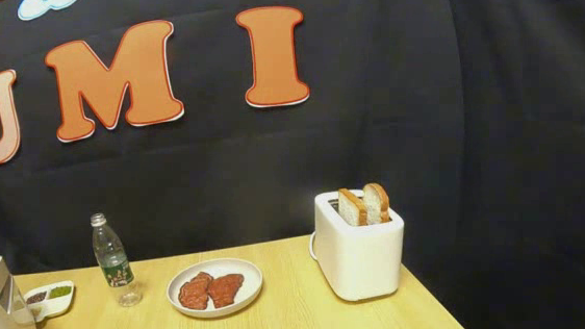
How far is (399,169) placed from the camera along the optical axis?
858mm

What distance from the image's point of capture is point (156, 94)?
75.2 centimetres

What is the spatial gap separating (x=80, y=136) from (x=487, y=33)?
1.114m

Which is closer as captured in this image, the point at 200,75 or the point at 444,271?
the point at 200,75

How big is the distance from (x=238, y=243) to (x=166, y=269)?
0.211m

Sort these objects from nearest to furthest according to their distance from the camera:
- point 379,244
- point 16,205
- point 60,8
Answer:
point 379,244 → point 60,8 → point 16,205

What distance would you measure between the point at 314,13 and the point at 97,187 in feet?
2.502

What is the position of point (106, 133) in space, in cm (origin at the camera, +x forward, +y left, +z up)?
(75.9, 47.2, 10.8)

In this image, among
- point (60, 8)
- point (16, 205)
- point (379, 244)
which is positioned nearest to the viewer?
point (379, 244)

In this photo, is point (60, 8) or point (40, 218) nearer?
point (60, 8)

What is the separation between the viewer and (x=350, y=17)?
77.5 cm

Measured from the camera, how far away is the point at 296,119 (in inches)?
31.72

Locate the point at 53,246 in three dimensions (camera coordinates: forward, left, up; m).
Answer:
(0.797, 0.734, -0.250)

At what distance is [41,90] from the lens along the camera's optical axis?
2.332ft

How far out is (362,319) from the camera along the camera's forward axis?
0.459 meters

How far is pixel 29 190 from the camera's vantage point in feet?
2.490

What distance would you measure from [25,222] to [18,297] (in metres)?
0.471

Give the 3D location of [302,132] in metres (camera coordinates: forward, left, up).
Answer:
(0.813, -0.025, 0.089)

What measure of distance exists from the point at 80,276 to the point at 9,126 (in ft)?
1.827

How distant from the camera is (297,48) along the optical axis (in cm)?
77.5

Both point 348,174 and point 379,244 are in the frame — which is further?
point 348,174

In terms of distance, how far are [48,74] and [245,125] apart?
0.588m

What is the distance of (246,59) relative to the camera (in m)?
0.765
